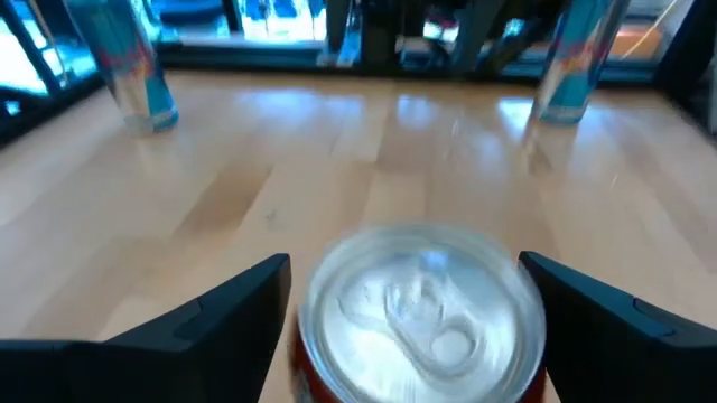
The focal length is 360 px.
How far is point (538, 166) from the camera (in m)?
0.332
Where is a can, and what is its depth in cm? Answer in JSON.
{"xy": [105, 20], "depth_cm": 31.4}
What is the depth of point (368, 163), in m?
0.339
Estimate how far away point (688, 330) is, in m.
0.060
